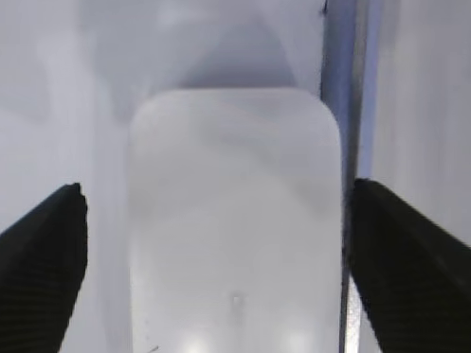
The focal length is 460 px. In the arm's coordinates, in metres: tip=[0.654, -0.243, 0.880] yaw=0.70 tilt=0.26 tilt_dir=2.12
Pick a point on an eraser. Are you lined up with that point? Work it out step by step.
Eraser: at (232, 225)
Spot straight below the gripper: (213, 187)
Gap right in the picture ≈ 0.007 m
Gap up in the picture ≈ -0.012 m
Picture right, in the arm's axes = (cos(yaw), sin(yaw)) = (cos(0.70), sin(0.70)) = (0.765, 0.644)
Picture up, in the arm's axes = (-sin(yaw), cos(yaw)) = (-0.644, 0.765)
Move = gap right × picture right + gap up × picture up = 0.007 × (0.765, 0.644) + (-0.012) × (-0.644, 0.765) = (0.013, -0.005) m
Target = tip + move = (0.654, -0.243) + (0.013, -0.005) = (0.667, -0.248) m
Distance to move = √(0.013² + (-0.005)²) = 0.014 m
Lined up (within 0.02 m)? 0.014 < 0.02, so yes
